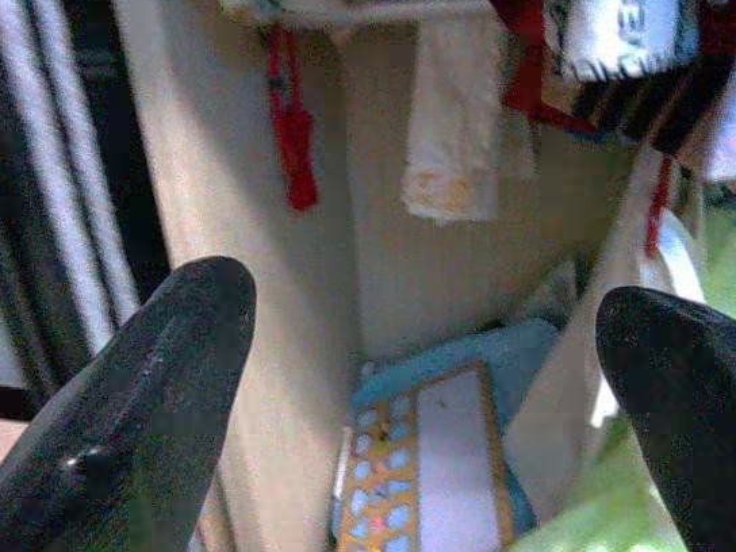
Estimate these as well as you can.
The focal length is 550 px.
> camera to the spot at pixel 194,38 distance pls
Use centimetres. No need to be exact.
38 cm
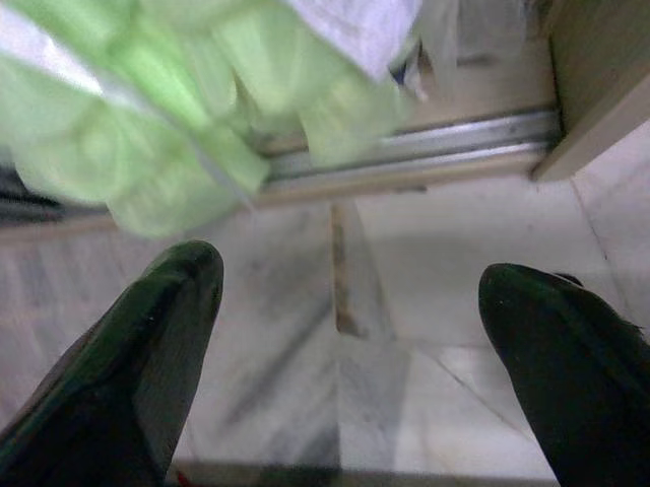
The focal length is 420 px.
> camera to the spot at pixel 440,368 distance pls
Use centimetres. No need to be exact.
64 cm
